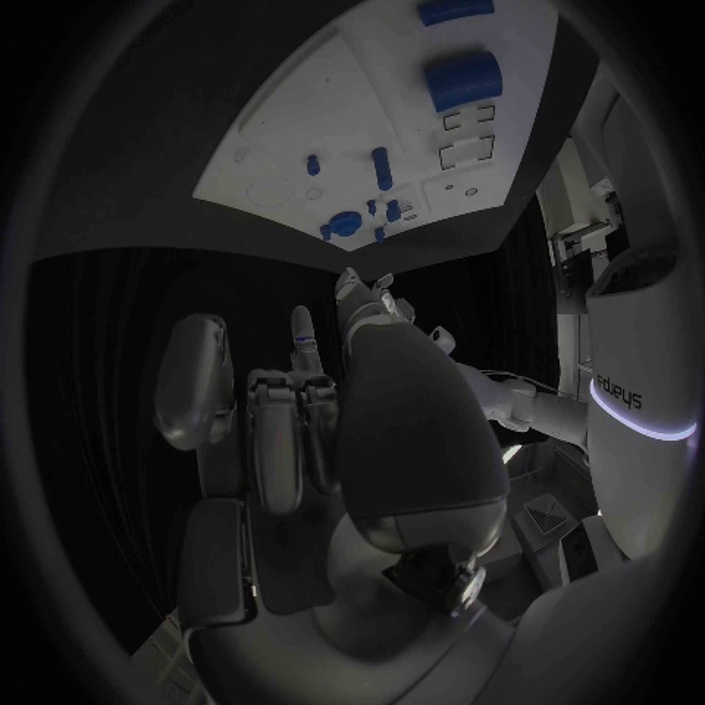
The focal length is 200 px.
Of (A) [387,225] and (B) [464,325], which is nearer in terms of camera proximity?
(A) [387,225]

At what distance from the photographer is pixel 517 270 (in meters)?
1.010

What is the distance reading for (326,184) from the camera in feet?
0.721

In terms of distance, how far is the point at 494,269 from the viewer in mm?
1067

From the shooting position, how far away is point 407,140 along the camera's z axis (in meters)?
0.169

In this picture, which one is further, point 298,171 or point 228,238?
point 228,238

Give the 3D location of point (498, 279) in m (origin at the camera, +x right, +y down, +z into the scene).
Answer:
(1.015, -0.386, 1.065)

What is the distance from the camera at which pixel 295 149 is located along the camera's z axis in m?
0.153

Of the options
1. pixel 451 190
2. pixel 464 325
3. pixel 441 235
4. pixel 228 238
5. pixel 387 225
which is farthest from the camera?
pixel 464 325

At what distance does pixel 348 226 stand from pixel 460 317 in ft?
3.363

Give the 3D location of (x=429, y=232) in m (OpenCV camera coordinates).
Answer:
(0.208, -0.242, 0.442)

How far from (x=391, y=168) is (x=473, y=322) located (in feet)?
3.714

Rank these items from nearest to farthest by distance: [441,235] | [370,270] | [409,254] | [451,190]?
[451,190] < [441,235] < [409,254] < [370,270]

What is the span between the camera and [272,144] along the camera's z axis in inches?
5.51

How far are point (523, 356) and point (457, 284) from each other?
0.618 m

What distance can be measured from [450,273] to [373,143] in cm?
111.6

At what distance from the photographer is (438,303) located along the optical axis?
1.095 meters

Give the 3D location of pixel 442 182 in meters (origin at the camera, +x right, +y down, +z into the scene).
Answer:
(0.144, -0.205, 0.237)

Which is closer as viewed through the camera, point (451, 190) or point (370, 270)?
point (451, 190)

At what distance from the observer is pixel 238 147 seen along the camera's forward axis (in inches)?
5.52

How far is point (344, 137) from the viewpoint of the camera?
0.150m

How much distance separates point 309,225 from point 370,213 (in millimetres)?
117

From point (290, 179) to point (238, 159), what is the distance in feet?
0.236
